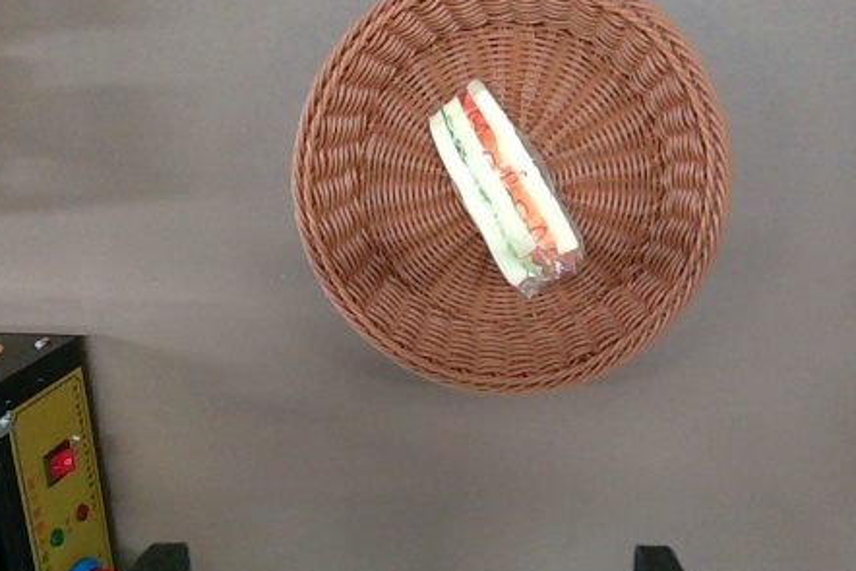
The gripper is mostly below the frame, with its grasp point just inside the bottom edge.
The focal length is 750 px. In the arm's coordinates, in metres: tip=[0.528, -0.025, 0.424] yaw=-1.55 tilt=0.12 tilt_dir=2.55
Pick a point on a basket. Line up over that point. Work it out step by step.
Basket: at (591, 72)
Spot straight below the gripper: (493, 238)
Offset right in the picture ≈ 0.070 m
Offset up in the picture ≈ 0.120 m
Picture right, in the arm's axes = (cos(yaw), sin(yaw)) = (cos(-1.55), sin(-1.55)) = (0.021, -1.000)
Picture up, in the arm's axes = (-sin(yaw), cos(yaw)) = (1.000, 0.021)
Move = offset right · picture right + offset up · picture up = 0.070 · (0.021, -1.000) + 0.120 · (1.000, 0.021) = (0.121, -0.067) m
Target = tip + move = (0.528, -0.025) + (0.121, -0.067) = (0.649, -0.092) m
Length of the move = √(0.121² + (-0.067)²) = 0.138 m
Lined up before the move (within 0.02 m)? 0.138 ≥ 0.02, so no
